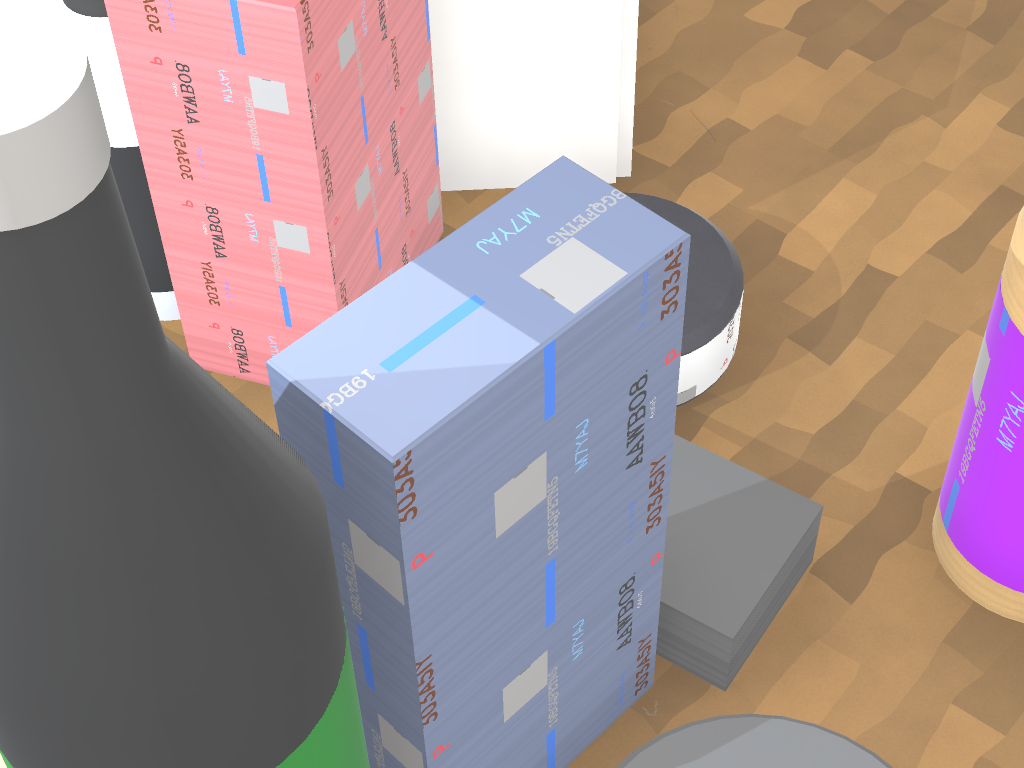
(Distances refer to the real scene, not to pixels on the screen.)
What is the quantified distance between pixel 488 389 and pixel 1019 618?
0.842ft

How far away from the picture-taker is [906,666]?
520 millimetres

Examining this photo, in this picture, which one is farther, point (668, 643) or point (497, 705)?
point (668, 643)

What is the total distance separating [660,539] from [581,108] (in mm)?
235

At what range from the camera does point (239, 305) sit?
573mm

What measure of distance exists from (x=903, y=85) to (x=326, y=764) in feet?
1.496

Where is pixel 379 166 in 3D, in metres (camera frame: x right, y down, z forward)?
(-0.044, -0.073, 0.564)

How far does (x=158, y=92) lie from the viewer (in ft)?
1.672

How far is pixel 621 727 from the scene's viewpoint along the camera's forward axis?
508mm

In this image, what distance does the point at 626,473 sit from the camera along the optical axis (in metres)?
0.418

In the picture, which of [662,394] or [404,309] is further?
[662,394]

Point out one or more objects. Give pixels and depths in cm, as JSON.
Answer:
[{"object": "box", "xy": [500, 473], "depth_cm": 36.9}]

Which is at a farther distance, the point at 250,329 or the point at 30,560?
the point at 250,329

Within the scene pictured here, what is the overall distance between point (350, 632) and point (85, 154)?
0.192 m

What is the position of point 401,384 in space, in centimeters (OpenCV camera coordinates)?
(-2.3, 0.0, 34.6)

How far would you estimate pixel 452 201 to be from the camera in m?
0.664

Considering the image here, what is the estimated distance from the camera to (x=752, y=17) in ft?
2.426

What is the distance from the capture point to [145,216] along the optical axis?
0.585 metres
